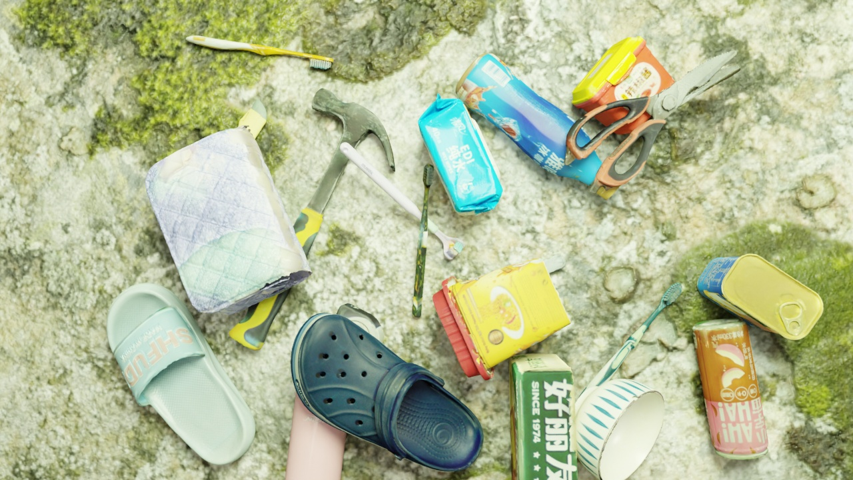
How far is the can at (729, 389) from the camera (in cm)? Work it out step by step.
Opposite edges: (718, 319), (743, 460)
Real span ≈ 16.0 cm
Span in pixels = sqrt((743 - 718)^2 + (460 - 319)^2) = 143 px
Focal length ≈ 610 px
Depth = focal length * real span / span in pixels = 610 * 16.0 / 143 = 68.3 cm
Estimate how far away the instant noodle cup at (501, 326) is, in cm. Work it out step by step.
Opposite edges: (446, 333), (565, 308)
Real span ≈ 13.4 cm
Span in pixels = sqrt((565 - 446)^2 + (333 - 308)^2) = 122 px
Depth = focal length * real span / span in pixels = 610 * 13.4 / 122 = 67.0 cm
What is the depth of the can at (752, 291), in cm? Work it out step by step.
Opposite edges: (709, 262), (814, 326)
Real span ≈ 13.6 cm
Span in pixels = sqrt((814 - 709)^2 + (326 - 262)^2) = 123 px
Depth = focal length * real span / span in pixels = 610 * 13.6 / 123 = 67.4 cm
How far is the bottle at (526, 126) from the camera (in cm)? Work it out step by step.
Opposite edges: (466, 70), (614, 190)
Real span ≈ 22.2 cm
Span in pixels = sqrt((614 - 466)^2 + (190 - 70)^2) = 191 px
Depth = focal length * real span / span in pixels = 610 * 22.2 / 191 = 70.9 cm
